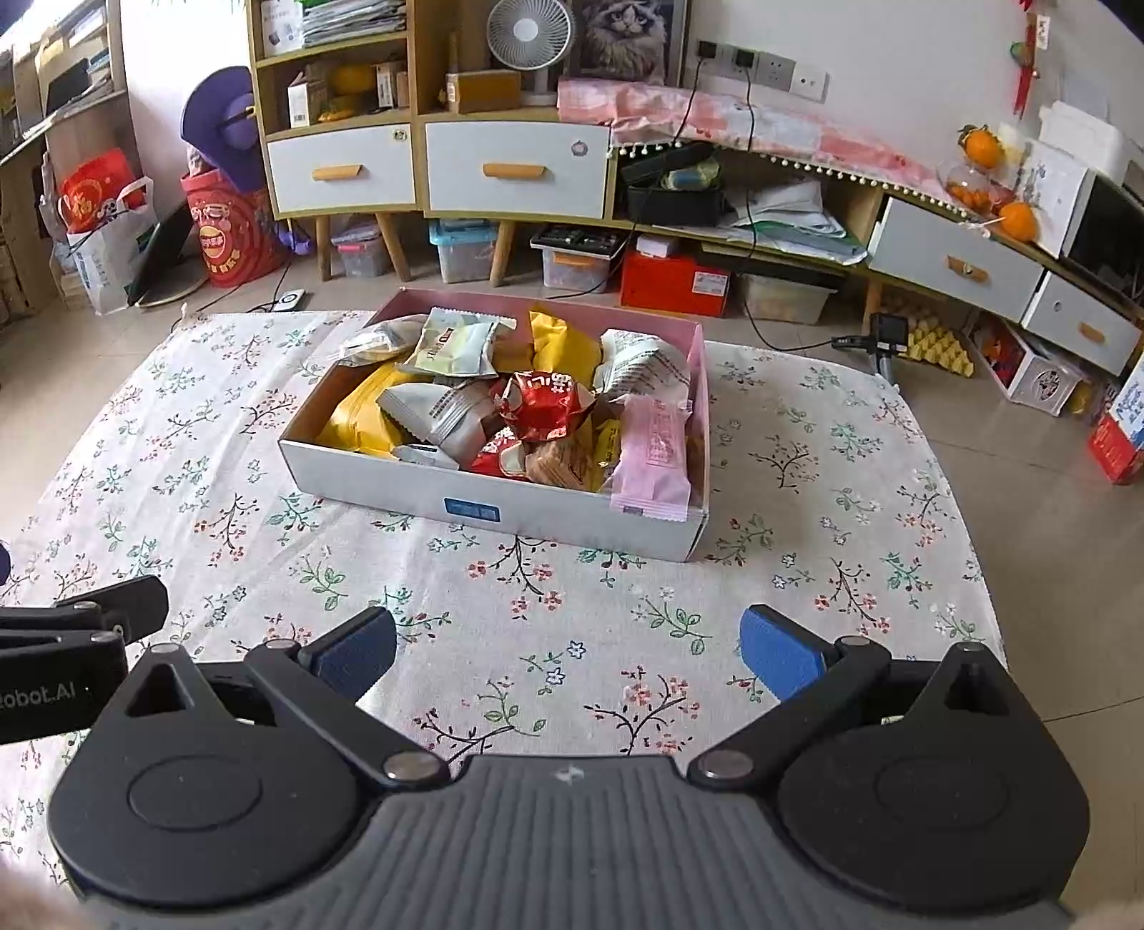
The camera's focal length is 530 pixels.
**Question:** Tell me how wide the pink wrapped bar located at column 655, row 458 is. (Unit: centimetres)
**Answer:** Roughly 4 cm.

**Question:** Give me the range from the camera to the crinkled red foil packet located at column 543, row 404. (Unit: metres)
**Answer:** Roughly 0.29 m.

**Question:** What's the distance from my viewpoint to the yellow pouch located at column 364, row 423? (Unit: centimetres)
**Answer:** Roughly 30 cm.

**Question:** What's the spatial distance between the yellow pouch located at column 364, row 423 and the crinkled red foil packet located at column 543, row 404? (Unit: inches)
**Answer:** Roughly 4 in.

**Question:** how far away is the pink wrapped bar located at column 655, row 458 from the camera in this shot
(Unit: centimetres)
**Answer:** Roughly 27 cm.

